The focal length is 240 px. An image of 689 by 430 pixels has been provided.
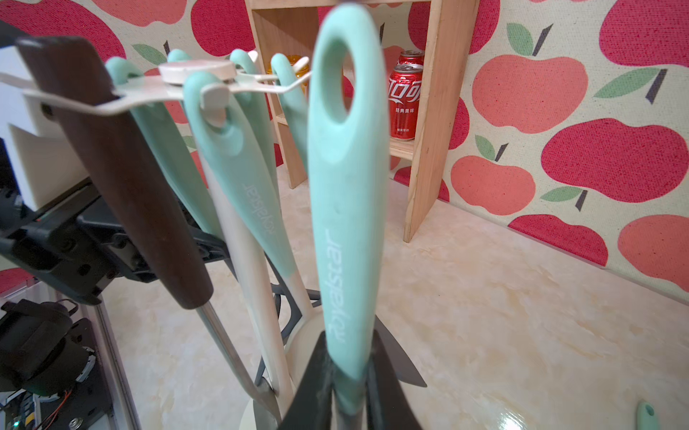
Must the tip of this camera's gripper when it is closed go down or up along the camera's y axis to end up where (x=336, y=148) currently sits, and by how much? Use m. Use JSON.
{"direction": "up", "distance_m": 0.062}

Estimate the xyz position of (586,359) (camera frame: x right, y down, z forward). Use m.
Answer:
(0.371, 0.220, 0.372)

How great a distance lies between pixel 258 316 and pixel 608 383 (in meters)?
0.504

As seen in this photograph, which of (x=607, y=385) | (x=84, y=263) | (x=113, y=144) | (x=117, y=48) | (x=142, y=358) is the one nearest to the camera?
(x=113, y=144)

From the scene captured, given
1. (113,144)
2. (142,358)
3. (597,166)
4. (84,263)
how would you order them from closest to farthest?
(113,144)
(84,263)
(142,358)
(597,166)

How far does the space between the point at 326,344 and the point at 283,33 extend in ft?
2.102

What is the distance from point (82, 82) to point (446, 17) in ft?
1.305

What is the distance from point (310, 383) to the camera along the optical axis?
0.208 feet

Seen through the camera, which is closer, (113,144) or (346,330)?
(346,330)

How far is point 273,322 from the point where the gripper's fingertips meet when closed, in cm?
11.2

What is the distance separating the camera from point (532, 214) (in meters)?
0.553

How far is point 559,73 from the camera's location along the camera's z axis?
0.430 m

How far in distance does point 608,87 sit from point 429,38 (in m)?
0.327

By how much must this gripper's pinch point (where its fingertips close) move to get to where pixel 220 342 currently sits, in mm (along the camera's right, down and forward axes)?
(-82, 31, 61)

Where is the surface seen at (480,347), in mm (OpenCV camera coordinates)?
(219, 214, 393)

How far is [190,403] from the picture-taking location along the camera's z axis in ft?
1.182

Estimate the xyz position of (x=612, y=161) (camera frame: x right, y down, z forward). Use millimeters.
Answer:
(474, -76, 429)

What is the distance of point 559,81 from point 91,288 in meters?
0.670

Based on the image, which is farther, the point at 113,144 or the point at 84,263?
the point at 84,263

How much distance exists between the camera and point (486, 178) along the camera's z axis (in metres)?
0.590

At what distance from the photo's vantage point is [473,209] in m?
0.649

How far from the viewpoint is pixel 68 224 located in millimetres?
135

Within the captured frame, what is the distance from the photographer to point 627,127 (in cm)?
40.1

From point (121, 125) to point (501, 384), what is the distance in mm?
491

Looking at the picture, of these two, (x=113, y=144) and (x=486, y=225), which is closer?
(x=113, y=144)

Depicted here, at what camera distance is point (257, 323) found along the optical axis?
18.0 cm

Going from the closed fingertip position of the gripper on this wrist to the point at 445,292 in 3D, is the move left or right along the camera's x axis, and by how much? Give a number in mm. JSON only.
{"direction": "right", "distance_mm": 193}
